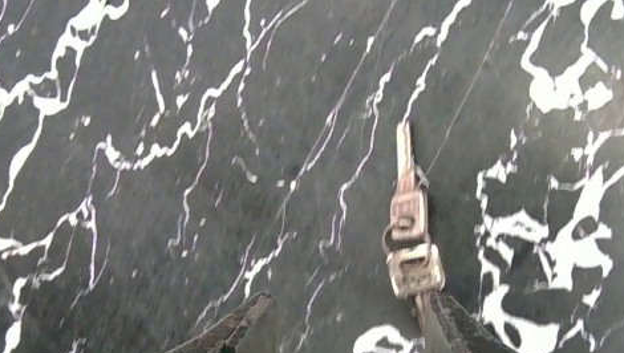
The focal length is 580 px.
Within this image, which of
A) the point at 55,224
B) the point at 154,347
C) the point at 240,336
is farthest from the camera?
the point at 55,224

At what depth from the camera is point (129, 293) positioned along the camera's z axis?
261 millimetres

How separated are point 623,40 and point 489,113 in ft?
0.149

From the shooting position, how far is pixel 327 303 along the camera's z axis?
0.216 meters

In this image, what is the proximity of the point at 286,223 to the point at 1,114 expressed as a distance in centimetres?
15.9

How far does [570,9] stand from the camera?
177mm

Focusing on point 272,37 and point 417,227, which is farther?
point 272,37

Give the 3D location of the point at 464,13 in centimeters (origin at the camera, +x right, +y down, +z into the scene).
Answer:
(5.1, -5.4, 19.3)

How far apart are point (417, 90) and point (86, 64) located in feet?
0.496

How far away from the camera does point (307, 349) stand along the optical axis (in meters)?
0.221

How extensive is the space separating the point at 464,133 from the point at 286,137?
0.224 ft

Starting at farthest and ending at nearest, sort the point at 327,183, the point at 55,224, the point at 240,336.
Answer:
the point at 55,224
the point at 327,183
the point at 240,336

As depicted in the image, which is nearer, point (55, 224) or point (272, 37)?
point (272, 37)

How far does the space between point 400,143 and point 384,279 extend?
0.049 meters

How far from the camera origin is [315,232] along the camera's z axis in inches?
8.60

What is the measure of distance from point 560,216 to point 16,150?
247 mm

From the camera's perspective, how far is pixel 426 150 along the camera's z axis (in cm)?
19.9

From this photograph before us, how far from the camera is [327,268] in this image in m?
0.216

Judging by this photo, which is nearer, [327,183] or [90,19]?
[327,183]

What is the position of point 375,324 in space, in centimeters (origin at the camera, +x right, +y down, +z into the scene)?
(2.4, 5.5, 20.8)

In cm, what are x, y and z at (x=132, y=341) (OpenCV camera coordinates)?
(-8.0, 7.4, 26.1)

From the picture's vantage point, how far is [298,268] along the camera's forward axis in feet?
0.729

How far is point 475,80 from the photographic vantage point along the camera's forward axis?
0.191m
